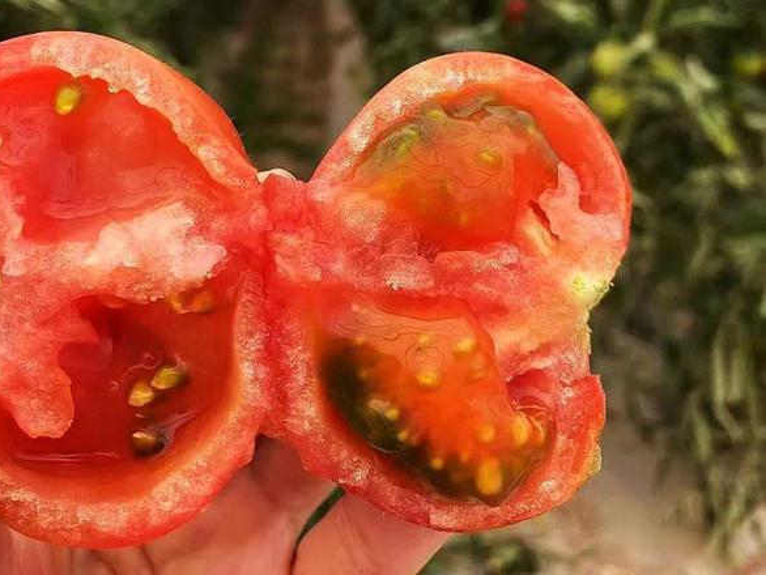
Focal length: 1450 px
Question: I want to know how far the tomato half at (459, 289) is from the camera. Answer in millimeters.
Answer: 214 mm.

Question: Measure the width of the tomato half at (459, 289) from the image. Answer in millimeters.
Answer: 46 mm.

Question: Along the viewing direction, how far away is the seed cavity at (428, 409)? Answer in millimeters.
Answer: 208 mm.

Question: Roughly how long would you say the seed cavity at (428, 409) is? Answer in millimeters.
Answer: 35 mm.

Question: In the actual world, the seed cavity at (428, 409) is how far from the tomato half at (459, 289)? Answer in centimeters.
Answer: 1.9 cm.

